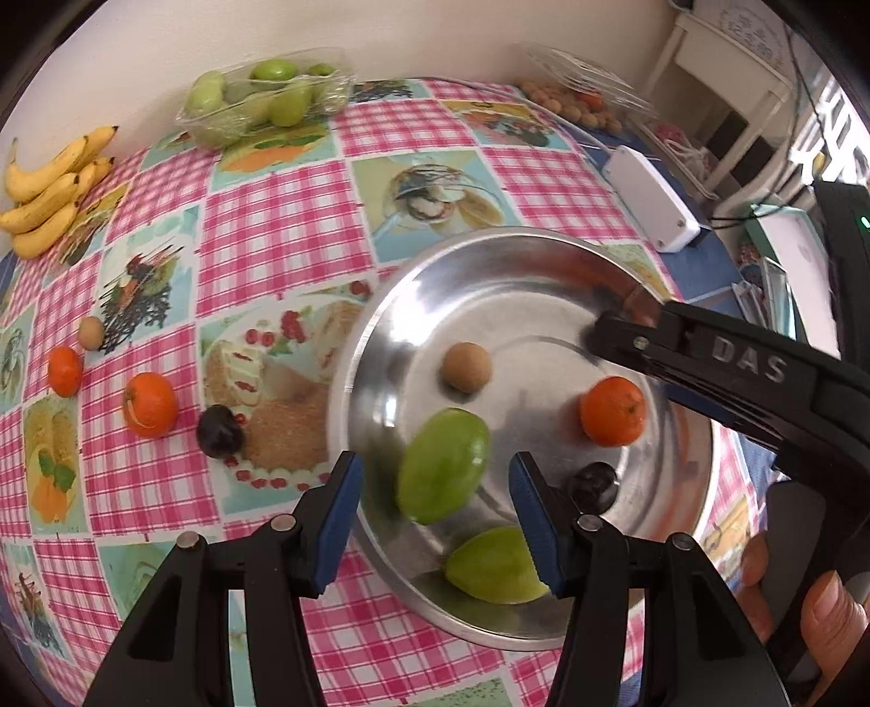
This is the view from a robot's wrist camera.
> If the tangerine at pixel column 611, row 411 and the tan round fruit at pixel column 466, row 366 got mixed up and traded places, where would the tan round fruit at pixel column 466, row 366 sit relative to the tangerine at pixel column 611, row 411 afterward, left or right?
right
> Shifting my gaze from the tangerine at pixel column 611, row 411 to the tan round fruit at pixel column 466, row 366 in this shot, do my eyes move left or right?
left
